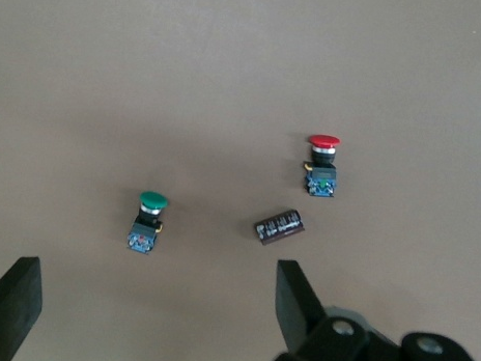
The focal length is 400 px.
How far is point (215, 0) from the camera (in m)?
0.53
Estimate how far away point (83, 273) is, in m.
0.59
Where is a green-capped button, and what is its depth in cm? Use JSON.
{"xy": [150, 199], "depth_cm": 54.2}
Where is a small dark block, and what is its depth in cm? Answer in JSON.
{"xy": [282, 225], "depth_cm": 54.1}
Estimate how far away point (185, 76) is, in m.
0.54
